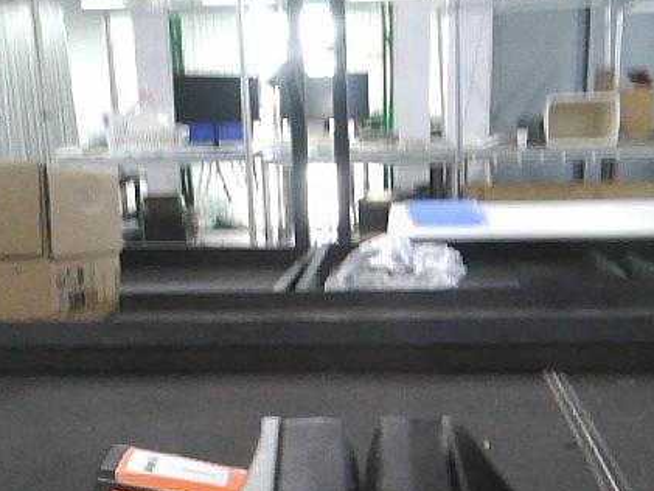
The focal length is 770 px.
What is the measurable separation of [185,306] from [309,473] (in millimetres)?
1232

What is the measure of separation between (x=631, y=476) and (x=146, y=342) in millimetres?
638

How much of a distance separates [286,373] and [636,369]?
1.529 feet

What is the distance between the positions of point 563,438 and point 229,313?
63.8 centimetres

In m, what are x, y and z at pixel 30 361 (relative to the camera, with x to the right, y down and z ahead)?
(-0.407, 0.160, 1.089)

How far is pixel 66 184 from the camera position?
1131mm

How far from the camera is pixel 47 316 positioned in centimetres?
109.7

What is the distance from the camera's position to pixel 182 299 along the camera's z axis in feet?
4.272

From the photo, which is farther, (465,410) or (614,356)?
(614,356)

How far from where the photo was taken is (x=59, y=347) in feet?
3.548

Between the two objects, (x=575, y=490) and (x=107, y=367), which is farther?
(x=107, y=367)

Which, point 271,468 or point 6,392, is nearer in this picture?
point 271,468

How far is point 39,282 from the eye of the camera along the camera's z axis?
3.568 ft

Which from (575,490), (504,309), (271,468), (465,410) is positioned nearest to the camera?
(271,468)

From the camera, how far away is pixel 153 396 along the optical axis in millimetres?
994

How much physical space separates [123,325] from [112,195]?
308 millimetres

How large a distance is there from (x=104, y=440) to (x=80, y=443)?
0.026 metres

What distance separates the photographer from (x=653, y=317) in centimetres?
99.3

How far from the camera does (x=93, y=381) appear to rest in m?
1.059

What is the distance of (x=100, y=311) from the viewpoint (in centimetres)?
125.1

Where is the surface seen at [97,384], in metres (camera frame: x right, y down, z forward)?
(-0.305, 0.186, 1.046)

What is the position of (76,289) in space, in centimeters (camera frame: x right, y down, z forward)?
(-37.0, 6.7, 117.2)

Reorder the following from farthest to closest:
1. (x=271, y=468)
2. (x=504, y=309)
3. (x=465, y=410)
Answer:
(x=504, y=309) → (x=465, y=410) → (x=271, y=468)
